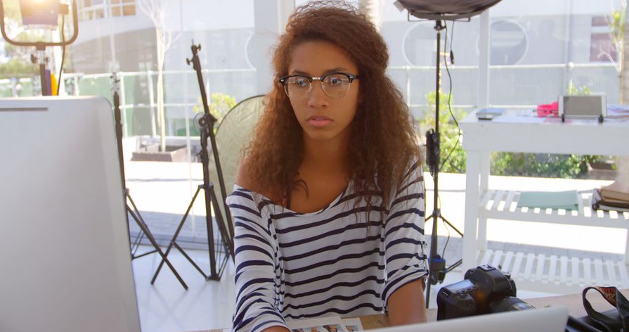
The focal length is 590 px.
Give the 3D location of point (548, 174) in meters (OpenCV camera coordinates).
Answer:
(1.67, 0.06, 4.18)

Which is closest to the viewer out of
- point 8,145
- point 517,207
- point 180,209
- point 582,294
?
point 8,145

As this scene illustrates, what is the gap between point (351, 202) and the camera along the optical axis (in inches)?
53.7

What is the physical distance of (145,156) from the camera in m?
4.24

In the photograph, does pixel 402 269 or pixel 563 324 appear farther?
pixel 402 269

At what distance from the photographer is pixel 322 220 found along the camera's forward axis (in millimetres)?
1346

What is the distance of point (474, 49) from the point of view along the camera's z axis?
12.4 feet

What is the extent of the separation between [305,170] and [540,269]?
6.36 feet

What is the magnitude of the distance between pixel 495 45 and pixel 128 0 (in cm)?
240

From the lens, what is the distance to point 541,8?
355cm

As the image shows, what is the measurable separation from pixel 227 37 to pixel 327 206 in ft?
8.98

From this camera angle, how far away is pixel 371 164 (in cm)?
139

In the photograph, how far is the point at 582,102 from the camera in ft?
8.88

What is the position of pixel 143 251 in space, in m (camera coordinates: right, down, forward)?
(-1.19, 0.59, 4.07)

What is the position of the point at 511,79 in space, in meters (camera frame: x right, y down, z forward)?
(1.24, -0.54, 3.69)

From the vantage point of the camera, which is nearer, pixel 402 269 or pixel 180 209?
pixel 402 269

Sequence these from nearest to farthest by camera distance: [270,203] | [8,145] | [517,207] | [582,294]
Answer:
[8,145] → [582,294] → [270,203] → [517,207]

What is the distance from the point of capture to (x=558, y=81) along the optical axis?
11.9 feet

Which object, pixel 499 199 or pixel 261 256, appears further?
pixel 499 199

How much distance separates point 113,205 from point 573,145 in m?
2.39

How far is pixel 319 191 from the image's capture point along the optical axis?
1.39 meters

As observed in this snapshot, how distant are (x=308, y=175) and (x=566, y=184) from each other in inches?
131

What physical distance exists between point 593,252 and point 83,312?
11.9 feet
